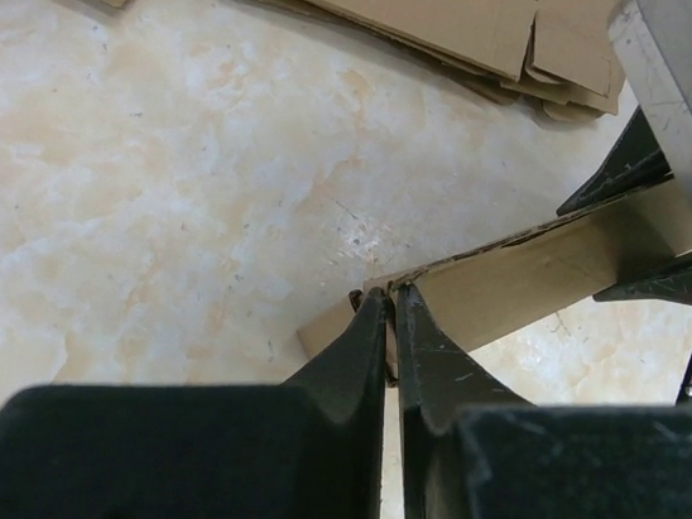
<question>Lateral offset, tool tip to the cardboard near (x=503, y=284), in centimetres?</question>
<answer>3.5 centimetres right</answer>
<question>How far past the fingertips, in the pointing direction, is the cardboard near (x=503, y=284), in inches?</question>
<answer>0.7 inches</answer>
